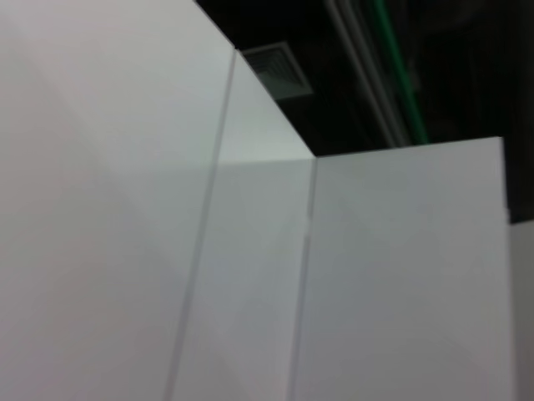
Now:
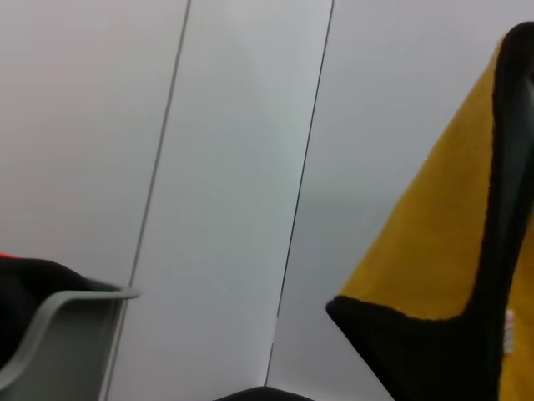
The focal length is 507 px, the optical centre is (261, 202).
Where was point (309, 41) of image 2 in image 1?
[287, 328]
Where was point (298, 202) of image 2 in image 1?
out of view
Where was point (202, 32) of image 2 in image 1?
[194, 374]
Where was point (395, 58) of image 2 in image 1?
[368, 340]
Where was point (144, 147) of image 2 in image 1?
out of view
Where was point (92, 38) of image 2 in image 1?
out of view
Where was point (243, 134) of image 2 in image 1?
out of view
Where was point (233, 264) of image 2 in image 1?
out of view
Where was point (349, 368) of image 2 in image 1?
out of view
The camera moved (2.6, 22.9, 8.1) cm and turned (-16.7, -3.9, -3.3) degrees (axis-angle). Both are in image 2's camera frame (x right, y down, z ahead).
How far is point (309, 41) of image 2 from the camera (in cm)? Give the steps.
Match in image 1: (287, 328)
Lens distortion: small
Without the rotation = (287, 328) rotated by (16.7, 3.9, 3.3) degrees = (318, 180)
Parallax in y = 180 - 41 = 139 px
Pixels from centre = 180 - 202 = -22 px
Depth = (focal length * move down - pixels from centre * move ahead) / parallax = (507 * 22.9 - (-22) * 8.1) / 139 = (11610.3 - (-178.2)) / 139 = 11788.5 / 139 = 84.8 cm
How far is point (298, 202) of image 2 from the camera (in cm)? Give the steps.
Match in image 1: out of view, so can't triangulate
Depth by eye ~ 88.6 cm
